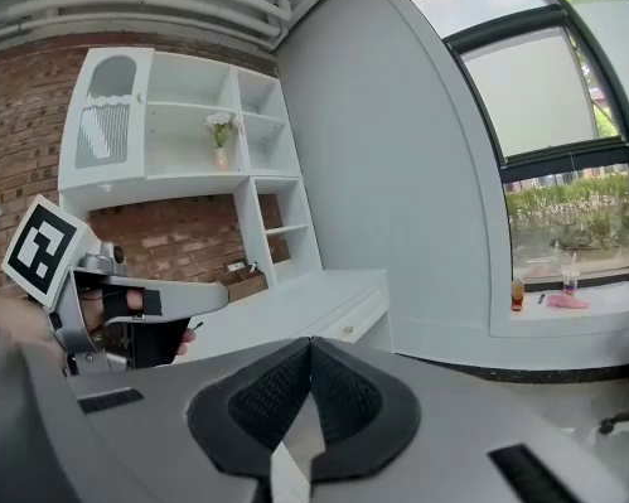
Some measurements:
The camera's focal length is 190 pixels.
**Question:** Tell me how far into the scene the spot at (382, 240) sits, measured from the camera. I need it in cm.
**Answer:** Approximately 107.3 cm.

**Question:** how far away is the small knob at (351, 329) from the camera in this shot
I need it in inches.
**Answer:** Roughly 22.1 in.

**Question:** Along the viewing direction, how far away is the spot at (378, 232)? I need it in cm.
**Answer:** Roughly 107.9 cm.

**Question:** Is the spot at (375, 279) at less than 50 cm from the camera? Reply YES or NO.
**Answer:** NO.

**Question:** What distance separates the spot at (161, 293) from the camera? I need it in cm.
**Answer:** It's about 12.2 cm away.

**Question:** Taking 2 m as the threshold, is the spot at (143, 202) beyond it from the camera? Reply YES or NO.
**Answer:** NO.

